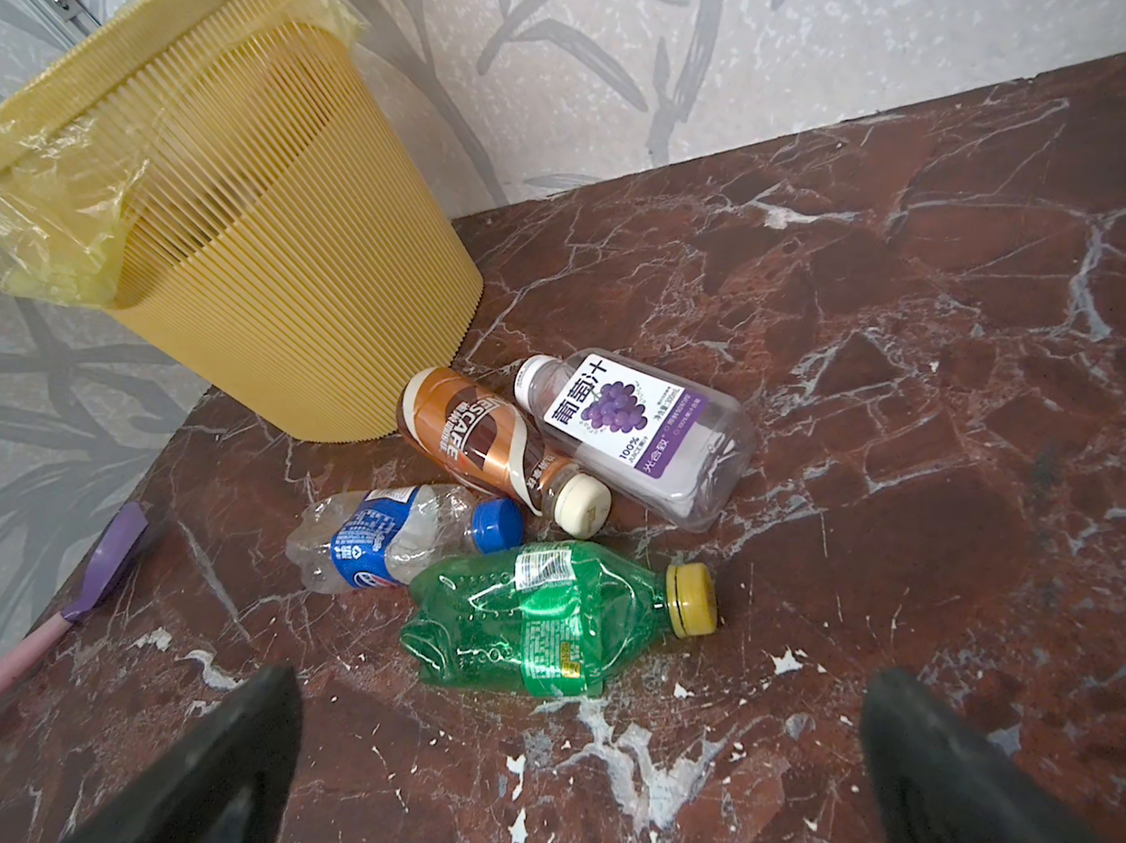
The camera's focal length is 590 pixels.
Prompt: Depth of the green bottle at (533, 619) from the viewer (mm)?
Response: 295 mm

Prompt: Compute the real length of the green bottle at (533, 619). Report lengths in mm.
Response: 152 mm

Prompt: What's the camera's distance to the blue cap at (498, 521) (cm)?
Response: 34.6 cm

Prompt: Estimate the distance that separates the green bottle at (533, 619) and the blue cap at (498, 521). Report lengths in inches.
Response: 2.6 in

